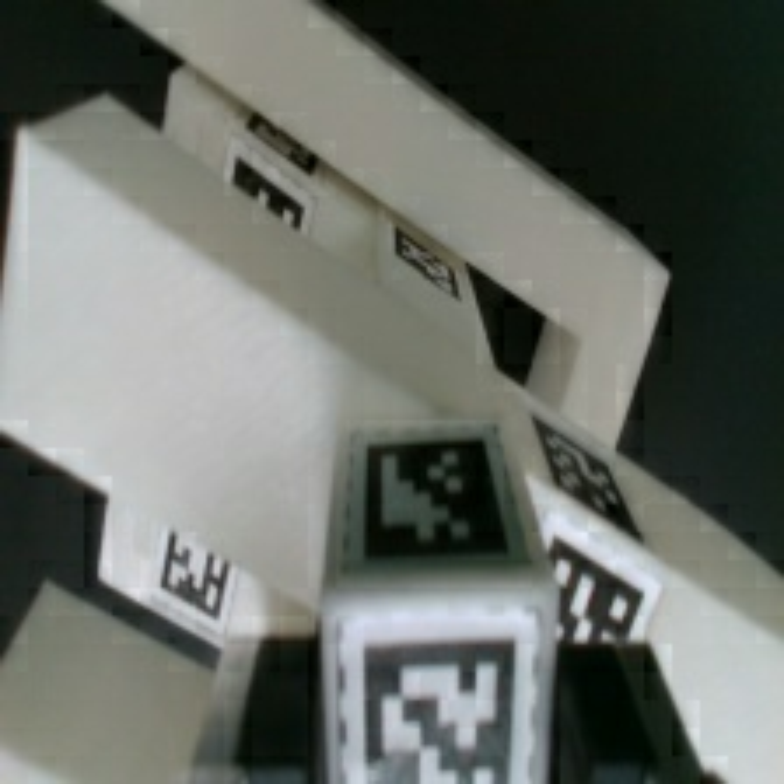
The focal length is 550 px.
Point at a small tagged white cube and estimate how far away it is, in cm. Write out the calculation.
Position in the image: (439, 610)
Edges: (323, 603), (554, 603)
Size in the image = 554 - 323 = 231 px
Actual size: about 2.8 cm
Distance from the camera = focal length * actual size / size in the image = 550 * 2.8 / 231 = 6.7 cm
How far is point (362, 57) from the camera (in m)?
0.154
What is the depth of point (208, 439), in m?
0.100
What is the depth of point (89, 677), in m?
0.130
